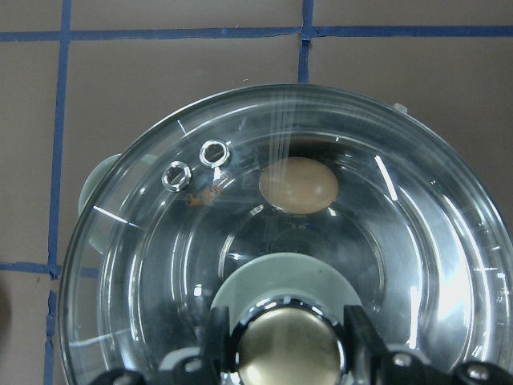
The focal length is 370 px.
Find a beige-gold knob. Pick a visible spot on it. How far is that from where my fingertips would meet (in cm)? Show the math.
Where the fingertips would meet: at (286, 329), depth ≈ 16.0 cm
Beige-gold knob: at (288, 349), depth ≈ 13.6 cm
Forward = object depth - fingertip depth = 13.6 - 16.0 = -2.4 cm
Right of the fingertips ≈ -0.1 cm
Down from the fingertips ≈ -0.2 cm
Distance = √(forward² + right² + down²) = √((-2.4)² + (-0.1)² + (-0.2)²) = 2.4 cm
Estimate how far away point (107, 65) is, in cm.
37.0
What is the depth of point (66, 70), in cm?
37.6
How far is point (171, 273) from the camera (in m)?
0.26
